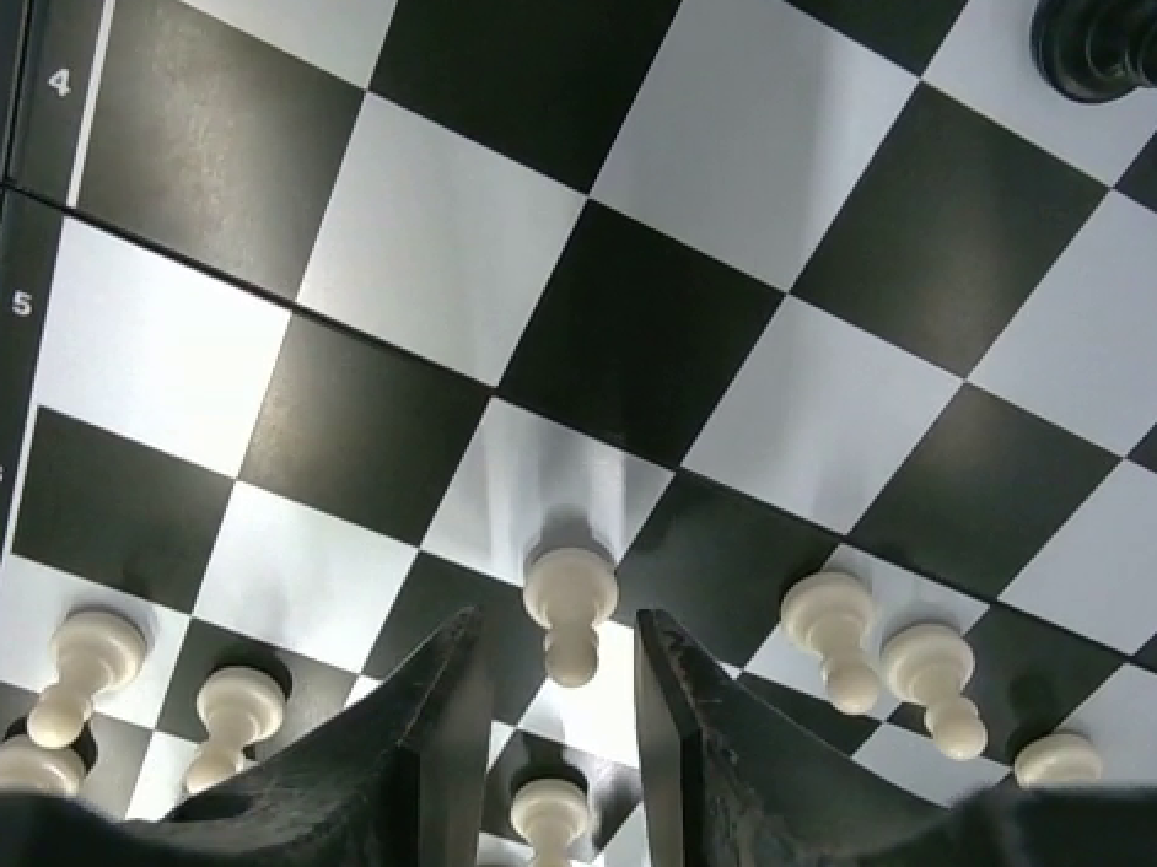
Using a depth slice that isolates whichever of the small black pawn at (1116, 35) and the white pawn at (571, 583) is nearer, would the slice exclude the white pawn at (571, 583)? yes
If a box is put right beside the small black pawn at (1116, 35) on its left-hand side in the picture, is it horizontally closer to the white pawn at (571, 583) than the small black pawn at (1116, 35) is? yes
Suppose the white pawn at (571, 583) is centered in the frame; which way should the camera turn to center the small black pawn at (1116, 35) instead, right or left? right
